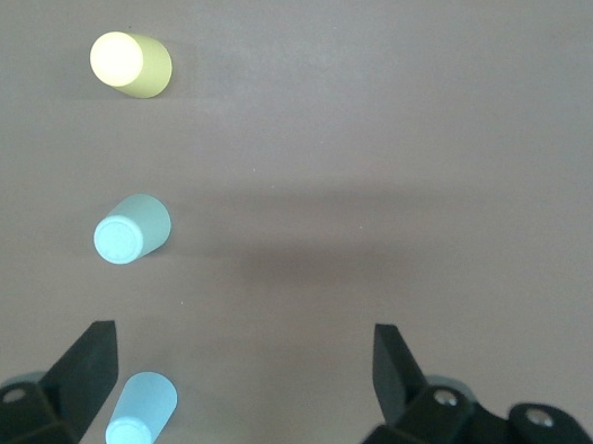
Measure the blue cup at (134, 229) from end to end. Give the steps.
True size ≈ 9.6 cm
Opposite edges: (104, 258), (161, 204)
Size in pixels = √((161 - 104)² + (258 - 204)²) = 79 px
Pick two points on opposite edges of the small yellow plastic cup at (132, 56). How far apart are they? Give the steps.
True size ≈ 6.1 cm
Opposite edges: (121, 90), (140, 35)
Size in pixels = √((140 - 121)² + (90 - 35)²) = 58 px
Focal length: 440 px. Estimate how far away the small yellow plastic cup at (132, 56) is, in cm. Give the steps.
Depth = focal length × true size / size in pixels = 440 × 6.1 / 58 = 46.3 cm
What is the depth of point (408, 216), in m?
0.553
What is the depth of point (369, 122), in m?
0.539
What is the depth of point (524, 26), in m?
0.518
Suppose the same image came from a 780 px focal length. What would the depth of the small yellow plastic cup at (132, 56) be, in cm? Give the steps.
Depth = focal length × true size / size in pixels = 780 × 6.1 / 58 = 82.0 cm
